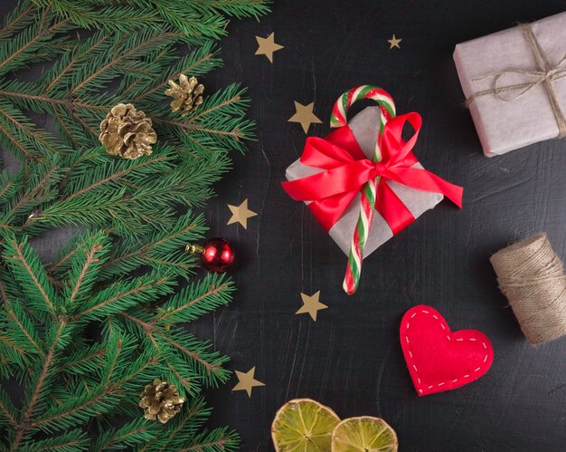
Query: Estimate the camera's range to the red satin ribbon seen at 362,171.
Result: 55.5cm
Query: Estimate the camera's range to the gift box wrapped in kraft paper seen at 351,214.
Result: 57.5cm
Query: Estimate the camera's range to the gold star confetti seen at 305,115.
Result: 60.5cm
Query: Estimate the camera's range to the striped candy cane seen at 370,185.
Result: 55.8cm
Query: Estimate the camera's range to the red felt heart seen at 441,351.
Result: 58.8cm
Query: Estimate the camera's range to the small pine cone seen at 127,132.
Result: 55.5cm
